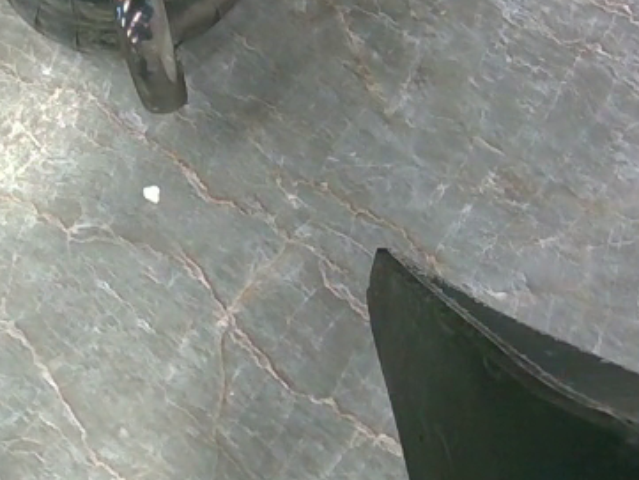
In the actual world, the spot at pixel <144, 169> is how far from the spot at pixel <632, 307>? Round it. Tell me briefly. -> roughly 19 cm
Please report the distance between the lens and the spot at pixel <123, 121>. Round it. Tell me briefly. -> Roughly 30 cm from the viewpoint.
Please report the distance between the lens and the spot at pixel <144, 169>. Round it. Tell me briefly. -> Looks like 30 cm.
Give an estimate of the distance between the spot at pixel <34, 186> and the spot at pixel <123, 121>. Round it. Answer in a sentence. -> They're about 4 cm apart.
